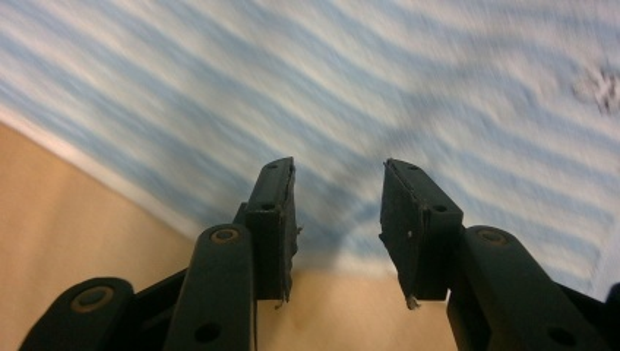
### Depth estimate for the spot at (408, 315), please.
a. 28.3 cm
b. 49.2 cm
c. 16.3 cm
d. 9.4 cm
c

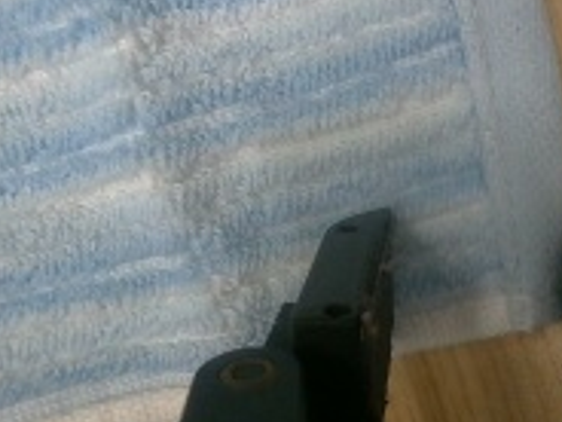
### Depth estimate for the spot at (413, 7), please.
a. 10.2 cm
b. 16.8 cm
a

